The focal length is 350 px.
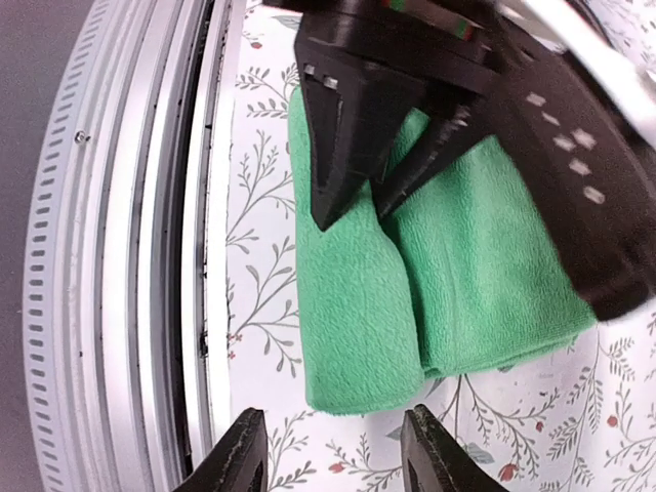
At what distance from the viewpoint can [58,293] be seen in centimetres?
18.9

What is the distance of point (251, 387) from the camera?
0.570 feet

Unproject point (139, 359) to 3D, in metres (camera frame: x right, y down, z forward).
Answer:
(-0.114, 0.069, 0.181)

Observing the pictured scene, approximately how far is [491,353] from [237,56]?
0.782 ft

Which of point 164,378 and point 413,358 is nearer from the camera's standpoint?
point 413,358

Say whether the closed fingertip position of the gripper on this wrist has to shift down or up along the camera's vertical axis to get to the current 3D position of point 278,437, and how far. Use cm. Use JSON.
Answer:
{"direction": "down", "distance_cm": 5.3}

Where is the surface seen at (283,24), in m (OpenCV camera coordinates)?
(-0.033, -0.156, 0.214)

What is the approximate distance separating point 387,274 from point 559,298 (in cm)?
8.8

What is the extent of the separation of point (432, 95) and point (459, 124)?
14mm

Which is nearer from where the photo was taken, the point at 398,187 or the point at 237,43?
the point at 398,187

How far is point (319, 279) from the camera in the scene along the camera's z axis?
135 millimetres

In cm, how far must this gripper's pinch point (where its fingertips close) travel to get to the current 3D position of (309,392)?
3.6

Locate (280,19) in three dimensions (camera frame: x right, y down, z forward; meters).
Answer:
(-0.035, -0.161, 0.215)

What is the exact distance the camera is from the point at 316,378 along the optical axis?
127 millimetres

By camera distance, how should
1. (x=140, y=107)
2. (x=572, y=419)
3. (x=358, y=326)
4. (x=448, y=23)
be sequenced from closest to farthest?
(x=448, y=23) → (x=358, y=326) → (x=572, y=419) → (x=140, y=107)

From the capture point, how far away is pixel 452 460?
0.062 metres

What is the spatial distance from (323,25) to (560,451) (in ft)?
0.789

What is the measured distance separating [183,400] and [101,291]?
0.283 feet

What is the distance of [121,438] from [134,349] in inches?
2.48

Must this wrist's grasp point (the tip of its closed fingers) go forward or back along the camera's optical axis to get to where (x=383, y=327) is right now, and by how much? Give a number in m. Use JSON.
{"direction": "forward", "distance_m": 0.032}

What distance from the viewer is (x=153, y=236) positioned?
7.68 inches

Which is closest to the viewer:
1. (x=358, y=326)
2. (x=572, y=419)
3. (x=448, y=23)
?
(x=448, y=23)

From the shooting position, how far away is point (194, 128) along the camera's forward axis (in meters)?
0.217

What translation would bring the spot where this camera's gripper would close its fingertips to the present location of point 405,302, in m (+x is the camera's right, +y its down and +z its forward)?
(0.028, -0.029, 0.040)

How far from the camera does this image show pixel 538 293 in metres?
0.147

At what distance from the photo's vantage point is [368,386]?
4.69 inches

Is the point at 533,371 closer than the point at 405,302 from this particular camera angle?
No
